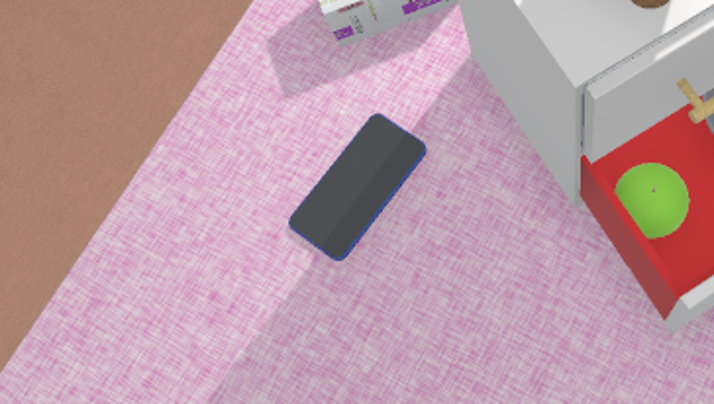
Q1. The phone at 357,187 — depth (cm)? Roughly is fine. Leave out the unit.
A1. 96

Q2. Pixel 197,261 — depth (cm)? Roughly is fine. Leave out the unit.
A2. 99

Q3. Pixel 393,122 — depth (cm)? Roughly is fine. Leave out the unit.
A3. 98

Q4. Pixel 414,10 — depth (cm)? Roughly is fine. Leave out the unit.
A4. 99

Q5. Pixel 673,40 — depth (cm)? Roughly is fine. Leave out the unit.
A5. 62

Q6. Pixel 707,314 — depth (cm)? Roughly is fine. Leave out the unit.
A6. 86

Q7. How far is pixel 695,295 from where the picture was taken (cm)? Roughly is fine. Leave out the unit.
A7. 72

